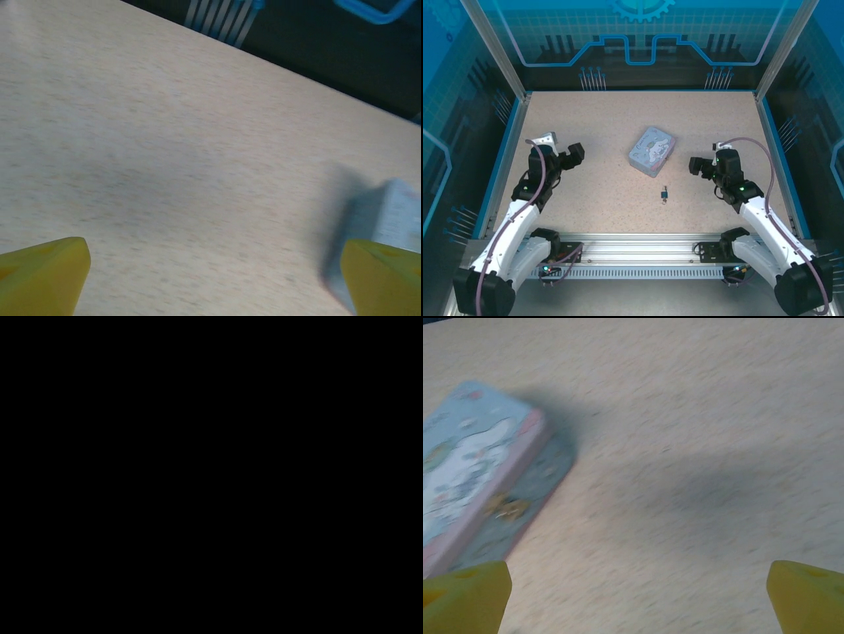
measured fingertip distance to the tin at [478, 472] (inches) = 7.2
